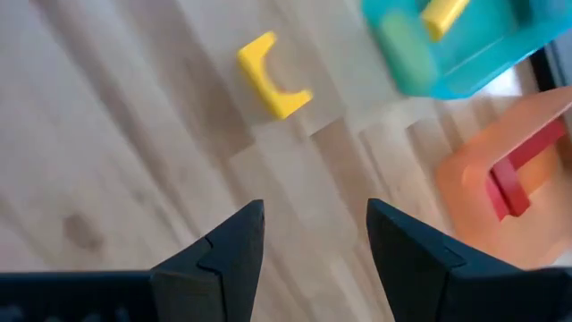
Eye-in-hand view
[request] Going 30cm along the direction the fingers point: short of the yellow cylinder still? (yes/no)
[reply] no
[request] how far ahead of the gripper tips is the yellow arch block at <282, 102> along its axis
Round it. Tell me briefly.
[reply] Still 13cm.
[request] Is the yellow cylinder leftward or rightward of the gripper? Tell me briefly.
[reply] Going by the photo, right.
[request] In this picture, the yellow arch block at <282, 102> is left of the gripper or right? Answer in a sentence.
[reply] That's left.
[request] Looking at the wrist feed, should the fingers be moved up or down to point at the yellow arch block at <282, 102>? Answer in a sentence.
[reply] The answer is up.
